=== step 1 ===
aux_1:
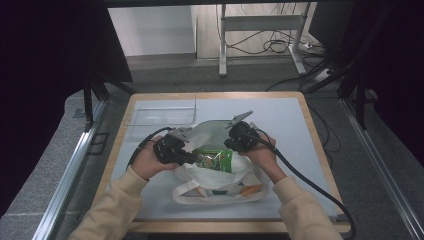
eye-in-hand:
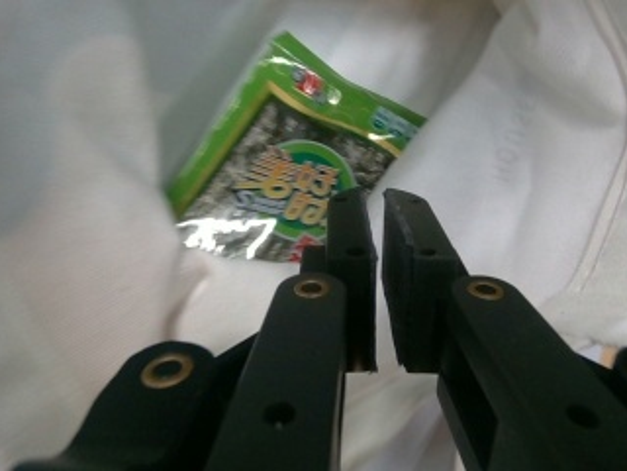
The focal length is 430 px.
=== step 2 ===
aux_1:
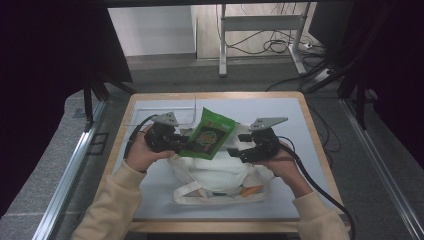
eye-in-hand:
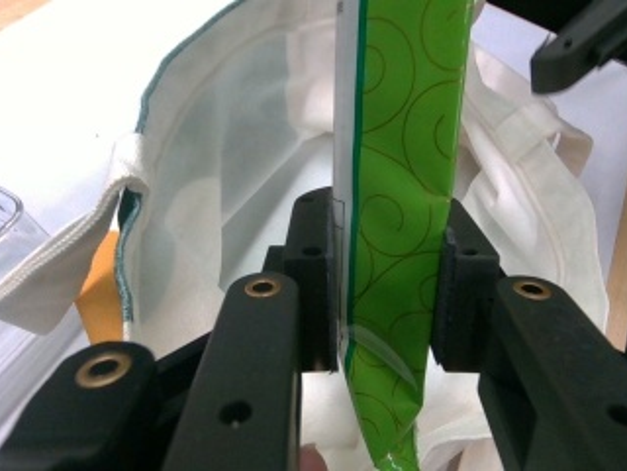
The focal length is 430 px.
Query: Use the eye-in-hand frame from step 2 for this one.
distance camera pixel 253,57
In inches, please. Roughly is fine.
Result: Maybe 9 inches.
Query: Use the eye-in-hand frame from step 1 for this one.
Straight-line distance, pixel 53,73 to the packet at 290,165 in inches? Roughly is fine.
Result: About 4 inches, straight-line.
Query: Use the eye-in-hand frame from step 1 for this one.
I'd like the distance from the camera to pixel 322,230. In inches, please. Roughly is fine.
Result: It's about 8 inches away.
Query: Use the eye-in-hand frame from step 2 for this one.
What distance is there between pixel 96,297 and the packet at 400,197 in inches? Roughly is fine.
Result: roughly 5 inches
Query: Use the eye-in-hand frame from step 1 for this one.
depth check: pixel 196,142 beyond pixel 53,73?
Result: Yep
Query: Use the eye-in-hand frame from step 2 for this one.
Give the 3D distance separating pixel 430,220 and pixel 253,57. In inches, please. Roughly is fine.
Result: Best guess: 7 inches.
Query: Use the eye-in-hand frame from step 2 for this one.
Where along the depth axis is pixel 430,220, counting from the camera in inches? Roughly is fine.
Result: The camera is 3 inches from pixel 430,220.
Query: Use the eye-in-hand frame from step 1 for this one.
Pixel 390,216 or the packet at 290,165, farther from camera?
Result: That's the packet at 290,165.
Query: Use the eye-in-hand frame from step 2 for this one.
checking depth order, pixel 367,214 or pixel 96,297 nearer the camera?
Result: The closer one is pixel 367,214.
